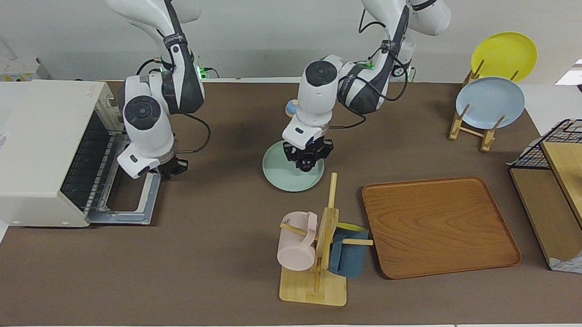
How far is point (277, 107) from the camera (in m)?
1.17
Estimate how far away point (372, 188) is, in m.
0.99
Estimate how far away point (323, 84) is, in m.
0.71
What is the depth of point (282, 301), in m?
0.81
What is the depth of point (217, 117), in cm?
114.2
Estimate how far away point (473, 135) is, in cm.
111.1
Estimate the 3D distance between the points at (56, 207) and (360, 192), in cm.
77.1
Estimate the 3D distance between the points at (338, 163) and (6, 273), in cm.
90.9
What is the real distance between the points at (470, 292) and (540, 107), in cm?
76.6
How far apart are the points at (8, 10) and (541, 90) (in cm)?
233.4
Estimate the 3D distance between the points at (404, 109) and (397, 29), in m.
0.47
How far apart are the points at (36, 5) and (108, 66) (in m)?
0.42
